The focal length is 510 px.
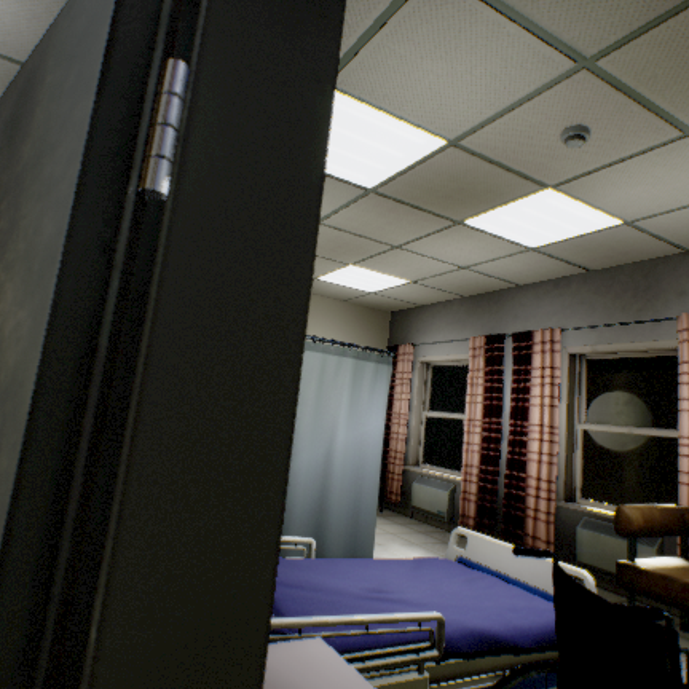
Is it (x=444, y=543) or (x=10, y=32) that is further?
(x=444, y=543)

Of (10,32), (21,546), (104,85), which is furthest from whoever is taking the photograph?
(10,32)

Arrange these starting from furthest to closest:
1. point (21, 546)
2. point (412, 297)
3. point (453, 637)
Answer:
point (412, 297) > point (453, 637) > point (21, 546)

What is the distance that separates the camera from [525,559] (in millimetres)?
2762

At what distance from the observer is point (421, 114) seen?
3.15 meters

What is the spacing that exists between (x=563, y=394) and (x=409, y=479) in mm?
3011

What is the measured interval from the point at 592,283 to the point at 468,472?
2.83m

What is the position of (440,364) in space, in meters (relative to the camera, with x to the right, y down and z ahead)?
(1.50, 0.29, 7.99)

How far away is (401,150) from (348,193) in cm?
88

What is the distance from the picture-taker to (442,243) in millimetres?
5378

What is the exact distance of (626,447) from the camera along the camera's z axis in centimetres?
530

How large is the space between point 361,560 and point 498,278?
455 centimetres

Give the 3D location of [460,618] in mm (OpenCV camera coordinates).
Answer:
(473, 1118, 2149)

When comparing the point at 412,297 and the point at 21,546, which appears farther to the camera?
the point at 412,297

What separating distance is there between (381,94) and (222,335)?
9.23 ft

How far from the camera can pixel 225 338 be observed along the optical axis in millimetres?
636

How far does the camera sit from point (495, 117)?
3.13 metres

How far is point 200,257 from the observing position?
63cm

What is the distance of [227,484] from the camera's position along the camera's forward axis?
24.7 inches

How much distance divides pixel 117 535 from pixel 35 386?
0.64 ft

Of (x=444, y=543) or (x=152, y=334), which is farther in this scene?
(x=444, y=543)

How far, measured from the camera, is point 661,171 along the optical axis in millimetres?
3536

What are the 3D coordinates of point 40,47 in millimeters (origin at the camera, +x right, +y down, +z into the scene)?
(-593, -582, 964)
